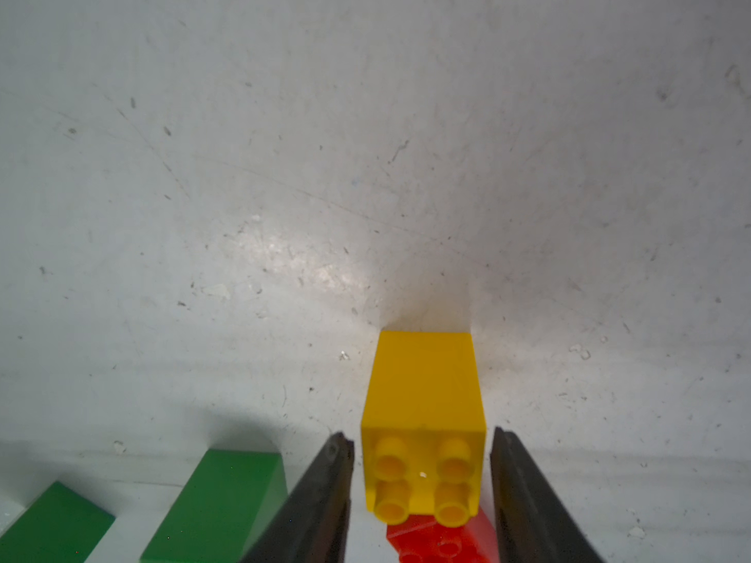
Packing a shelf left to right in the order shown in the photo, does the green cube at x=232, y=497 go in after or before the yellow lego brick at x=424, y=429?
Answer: before
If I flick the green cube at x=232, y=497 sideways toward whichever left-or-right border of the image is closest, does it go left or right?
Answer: left
